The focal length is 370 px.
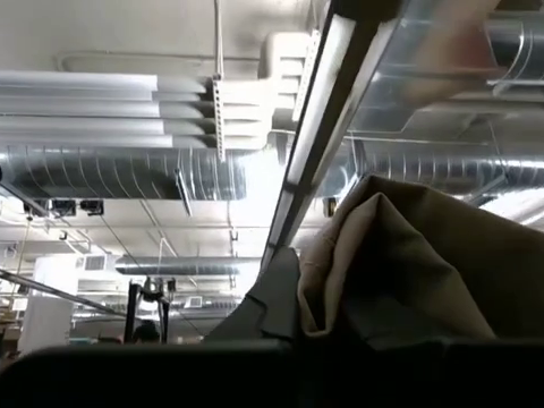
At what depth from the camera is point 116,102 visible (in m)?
1.99

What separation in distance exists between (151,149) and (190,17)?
864 mm

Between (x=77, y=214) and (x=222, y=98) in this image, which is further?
(x=77, y=214)

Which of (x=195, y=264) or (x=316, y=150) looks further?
(x=195, y=264)

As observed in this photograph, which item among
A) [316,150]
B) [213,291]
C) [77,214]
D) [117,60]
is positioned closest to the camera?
[316,150]

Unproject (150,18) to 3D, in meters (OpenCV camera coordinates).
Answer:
(-0.615, -0.934, 1.840)

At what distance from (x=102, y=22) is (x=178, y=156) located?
86.0 cm

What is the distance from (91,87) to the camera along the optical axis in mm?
1896

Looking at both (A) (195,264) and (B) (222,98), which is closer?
(B) (222,98)

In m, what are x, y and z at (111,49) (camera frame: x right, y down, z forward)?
(-0.874, -0.843, 1.987)

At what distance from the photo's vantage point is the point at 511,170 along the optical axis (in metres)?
2.60

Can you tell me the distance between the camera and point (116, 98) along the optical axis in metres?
1.97

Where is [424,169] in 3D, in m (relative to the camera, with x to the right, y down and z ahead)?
(1.067, -0.242, 2.579)

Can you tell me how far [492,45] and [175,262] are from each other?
3766mm

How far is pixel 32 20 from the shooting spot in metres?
1.82

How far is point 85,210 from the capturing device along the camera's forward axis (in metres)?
3.33

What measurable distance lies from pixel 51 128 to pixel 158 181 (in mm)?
691

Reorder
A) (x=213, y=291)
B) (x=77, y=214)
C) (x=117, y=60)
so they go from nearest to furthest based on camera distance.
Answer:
(x=117, y=60), (x=77, y=214), (x=213, y=291)

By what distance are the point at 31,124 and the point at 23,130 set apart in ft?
0.30

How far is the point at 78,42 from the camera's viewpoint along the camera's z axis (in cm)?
194.3

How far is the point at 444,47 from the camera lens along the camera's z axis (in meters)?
1.73

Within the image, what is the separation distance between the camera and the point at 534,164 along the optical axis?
8.489 feet

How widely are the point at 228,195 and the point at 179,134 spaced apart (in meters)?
0.56
